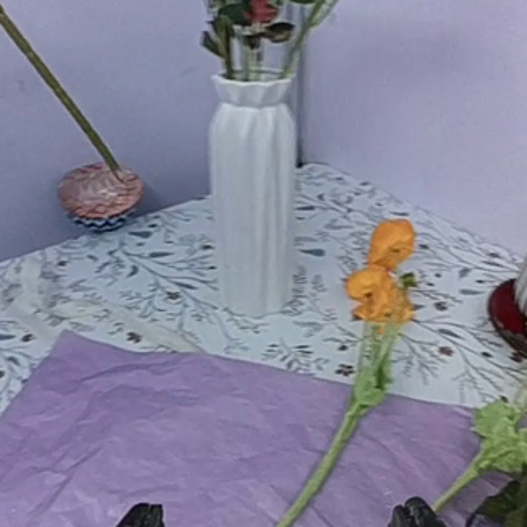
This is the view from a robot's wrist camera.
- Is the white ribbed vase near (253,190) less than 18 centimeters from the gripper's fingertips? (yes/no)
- no
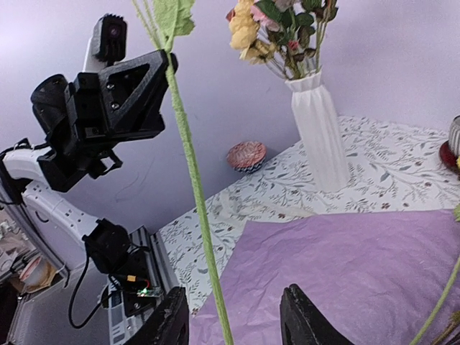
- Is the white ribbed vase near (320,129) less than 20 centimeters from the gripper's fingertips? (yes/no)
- no
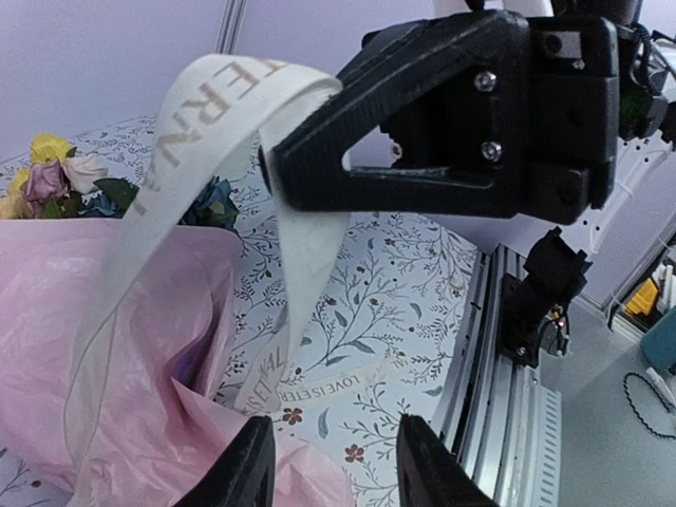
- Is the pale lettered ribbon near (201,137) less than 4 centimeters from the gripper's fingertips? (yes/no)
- no
